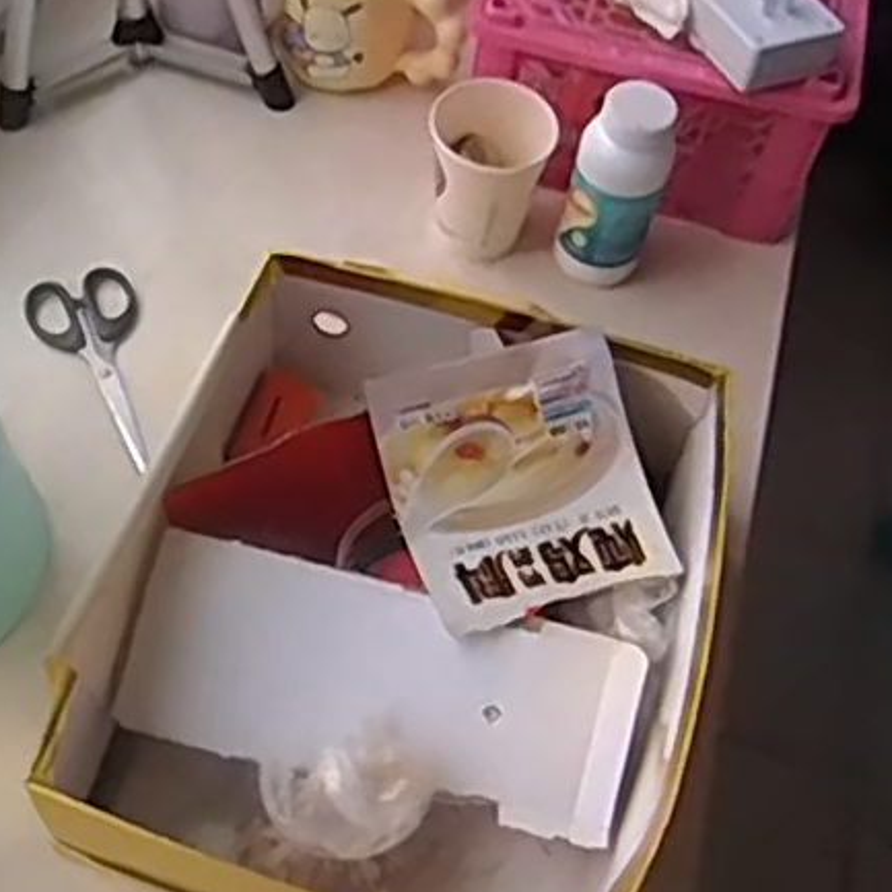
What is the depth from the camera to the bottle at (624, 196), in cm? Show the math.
Edge pixels: (650, 82), (583, 282)
Real span across the view ≈ 12.1 cm
Span in the image = √((650 - 583)² + (282 - 82)²) = 211 px
Focal length ≈ 1150 px
Depth = focal length × real span / span in the image = 1150 × 12.1 / 211 = 65.9 cm
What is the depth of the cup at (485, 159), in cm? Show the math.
Edge pixels: (492, 77), (492, 262)
Real span across the view ≈ 11.0 cm
Span in the image = 262 - 77 = 185 px
Depth = focal length × real span / span in the image = 1150 × 11.0 / 185 = 68.4 cm
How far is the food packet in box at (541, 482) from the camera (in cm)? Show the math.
Edge pixels: (478, 354), (550, 607)
Real span across the view ≈ 12.4 cm
Span in the image = √((550 - 478)² + (607 - 354)²) = 263 px
Depth = focal length × real span / span in the image = 1150 × 12.4 / 263 = 54.2 cm
